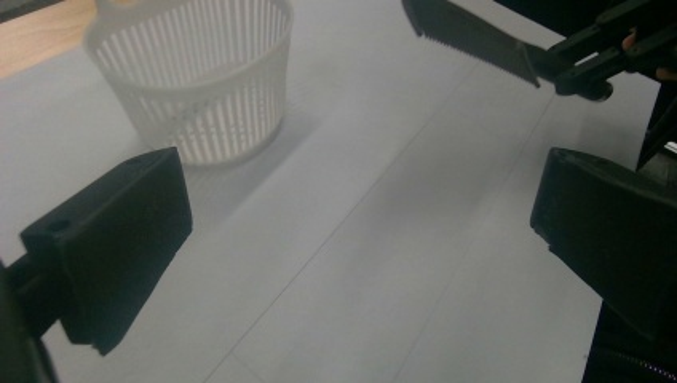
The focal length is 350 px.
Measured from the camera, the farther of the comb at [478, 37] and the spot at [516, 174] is the spot at [516, 174].
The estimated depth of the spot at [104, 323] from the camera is 6.0 cm.
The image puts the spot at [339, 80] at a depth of 35.6 cm.
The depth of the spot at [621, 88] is 43.2 cm.
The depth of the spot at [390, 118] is 34.0 cm.
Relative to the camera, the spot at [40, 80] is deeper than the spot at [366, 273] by 4.2 cm.
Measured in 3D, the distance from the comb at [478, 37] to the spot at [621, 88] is 35.1 cm.
